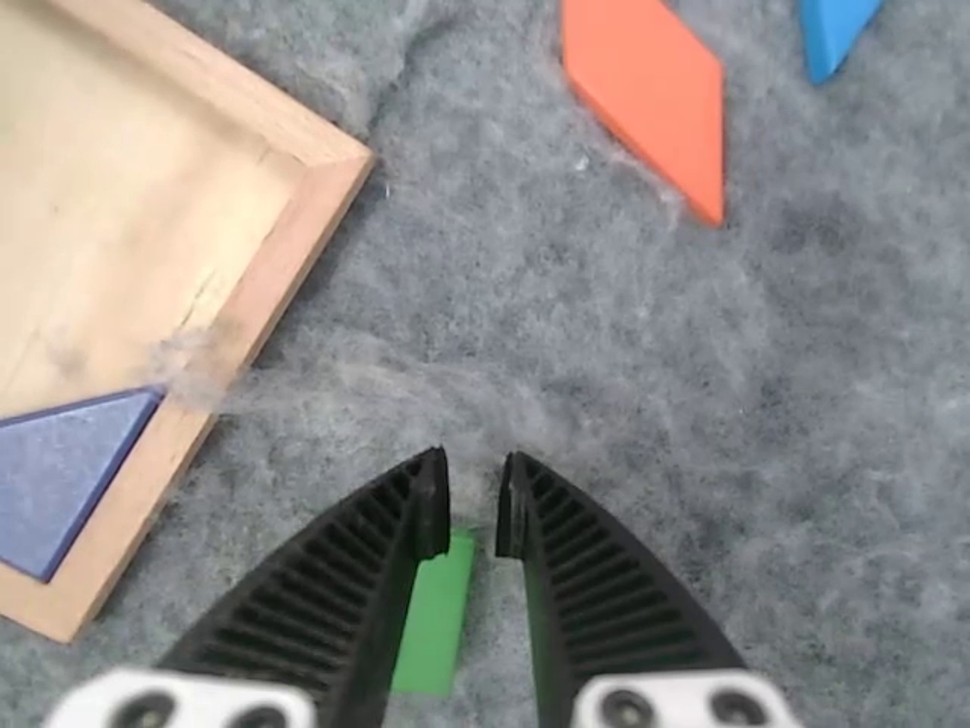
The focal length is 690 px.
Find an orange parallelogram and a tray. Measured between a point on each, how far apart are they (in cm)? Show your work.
Orange parallelogram: at (644, 90), depth ~ 15.3 cm
Tray: at (288, 213), depth ~ 14.5 cm
Gap in the image plane ~ 8.2 cm
Depth gap = 15.3 - 14.5 = 0.8 cm
Distance = sqrt(gap in the image plane**2 + depth gap**2) = sqrt(8.2**2 + 0.8**2) = 8.2 cm
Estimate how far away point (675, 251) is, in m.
0.162
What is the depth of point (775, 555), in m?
0.168
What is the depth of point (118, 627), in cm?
15.3
